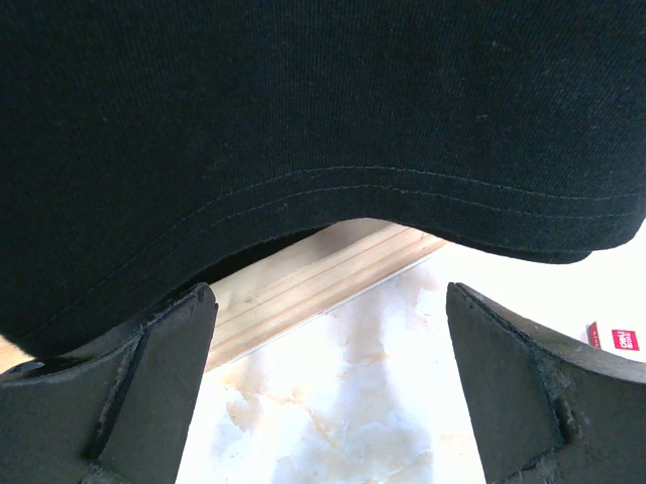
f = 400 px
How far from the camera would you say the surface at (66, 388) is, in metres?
0.067 metres or so.
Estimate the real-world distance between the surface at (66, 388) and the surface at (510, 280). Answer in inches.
Around 8.7 inches.
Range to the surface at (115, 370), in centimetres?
Estimated at 8.2 centimetres.
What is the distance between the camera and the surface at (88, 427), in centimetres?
Depth: 7.3 centimetres.
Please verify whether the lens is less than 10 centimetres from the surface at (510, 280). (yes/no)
No
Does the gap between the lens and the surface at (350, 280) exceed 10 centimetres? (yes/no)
Yes
